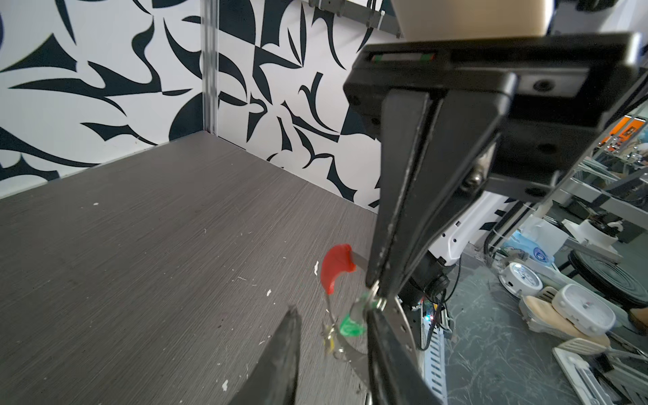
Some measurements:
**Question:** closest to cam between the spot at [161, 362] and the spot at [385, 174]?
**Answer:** the spot at [385, 174]

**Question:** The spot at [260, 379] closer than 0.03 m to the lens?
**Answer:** no

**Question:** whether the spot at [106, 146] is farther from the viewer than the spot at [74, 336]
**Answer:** yes

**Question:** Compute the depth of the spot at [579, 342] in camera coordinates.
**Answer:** approximately 0.488 m

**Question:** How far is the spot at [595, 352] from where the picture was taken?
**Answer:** approximately 0.498 m

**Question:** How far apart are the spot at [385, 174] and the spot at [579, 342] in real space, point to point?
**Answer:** approximately 0.714 m

